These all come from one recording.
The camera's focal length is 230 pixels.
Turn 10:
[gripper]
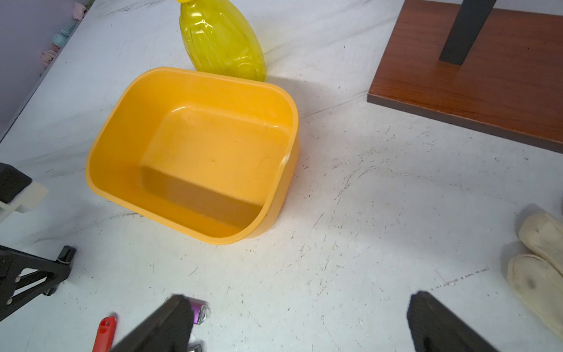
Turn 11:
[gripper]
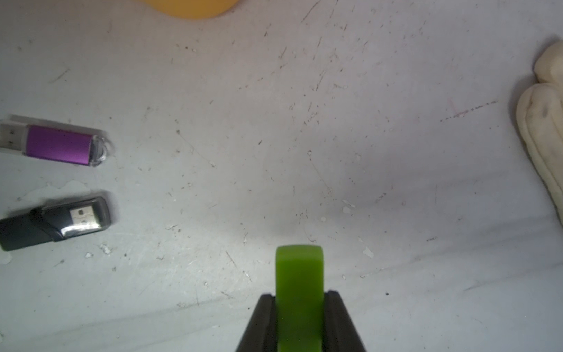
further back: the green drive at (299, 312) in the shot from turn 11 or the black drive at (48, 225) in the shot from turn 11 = black drive
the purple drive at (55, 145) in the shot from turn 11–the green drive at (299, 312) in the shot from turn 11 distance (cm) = 16
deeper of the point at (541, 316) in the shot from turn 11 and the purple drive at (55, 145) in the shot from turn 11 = point at (541, 316) in the shot from turn 11
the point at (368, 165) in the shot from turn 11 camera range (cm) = 17
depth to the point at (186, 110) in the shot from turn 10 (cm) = 37
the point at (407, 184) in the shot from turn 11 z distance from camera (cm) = 17
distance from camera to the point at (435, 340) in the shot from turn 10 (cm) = 8
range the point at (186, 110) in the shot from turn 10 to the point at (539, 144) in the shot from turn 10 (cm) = 44
